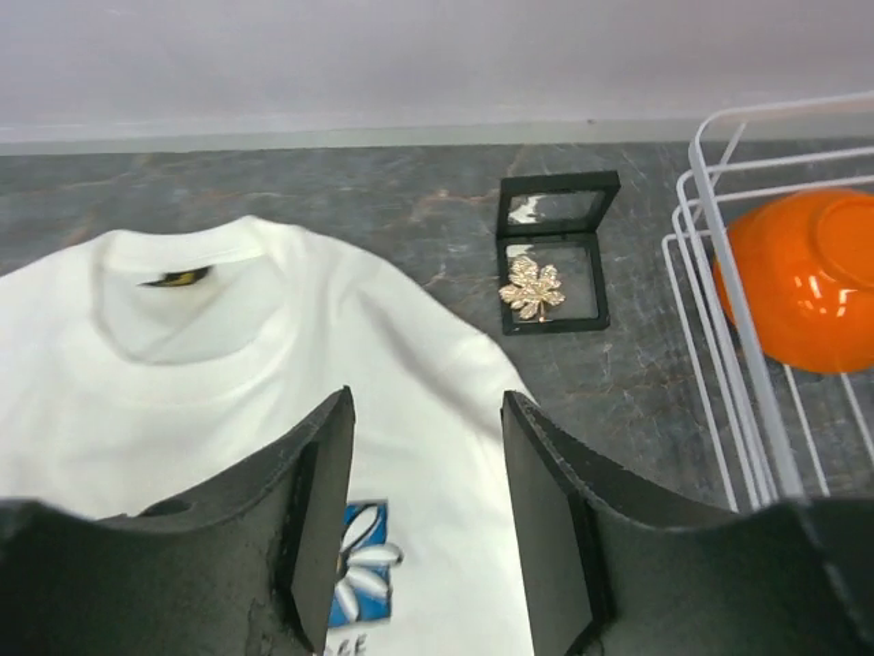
Before I do anything, I need to know how wide the brooch is. Answer in a sentence.
A grasp on the brooch requires a jaw opening of about 1.6 inches.
What's the z-distance of the open box from the camera? Answer in a sentence.
The depth of the open box is 13.2 inches.
